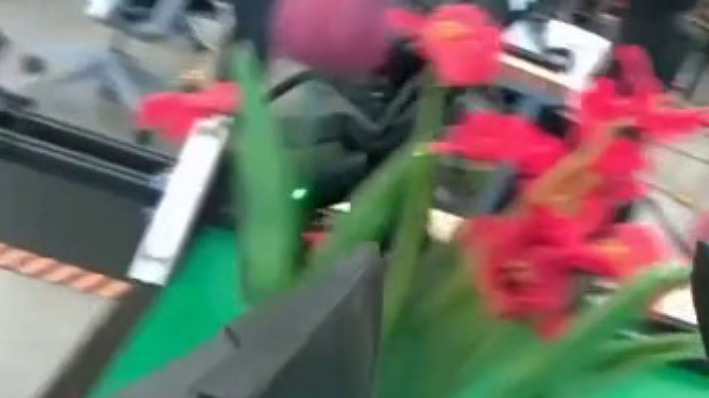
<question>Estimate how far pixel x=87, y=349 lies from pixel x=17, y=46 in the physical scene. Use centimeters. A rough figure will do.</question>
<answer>255 cm</answer>
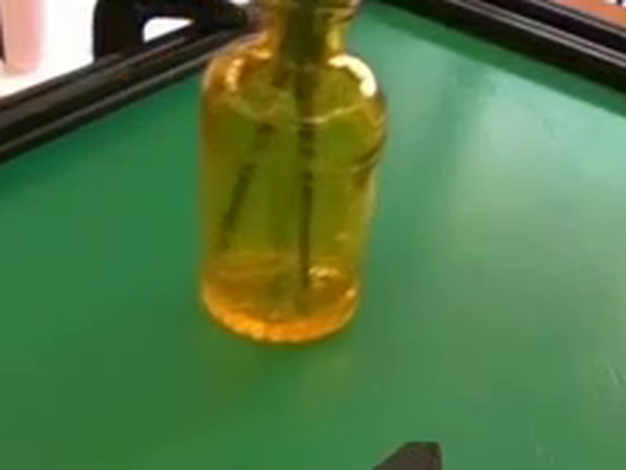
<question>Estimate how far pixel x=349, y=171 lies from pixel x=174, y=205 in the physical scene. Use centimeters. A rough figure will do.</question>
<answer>13 cm</answer>
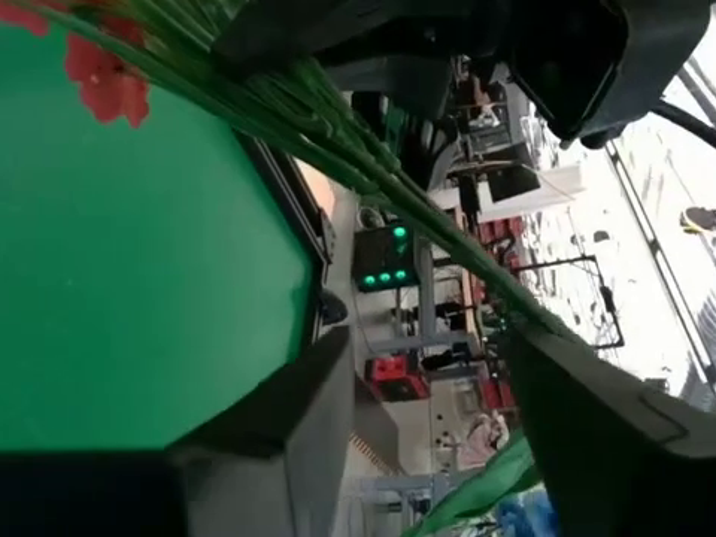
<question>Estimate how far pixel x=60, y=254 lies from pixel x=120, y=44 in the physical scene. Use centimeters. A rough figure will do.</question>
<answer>22 cm</answer>
